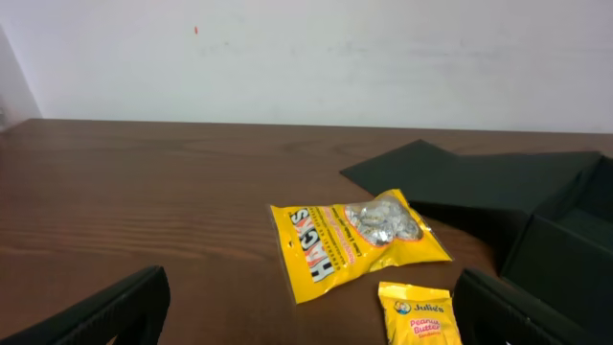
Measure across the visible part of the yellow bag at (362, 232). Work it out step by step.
Actual span ≈ 15.4 cm
Edge pixels: (282, 255), (420, 217)
Apparent span = sqrt((420 - 282)^2 + (255 - 217)^2) = 143 px
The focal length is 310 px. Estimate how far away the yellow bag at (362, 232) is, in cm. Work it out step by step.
Depth = focal length * actual span / apparent span = 310 * 15.4 / 143 = 33.4 cm
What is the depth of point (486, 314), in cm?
7.9
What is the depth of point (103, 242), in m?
0.333
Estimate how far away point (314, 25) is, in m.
0.542
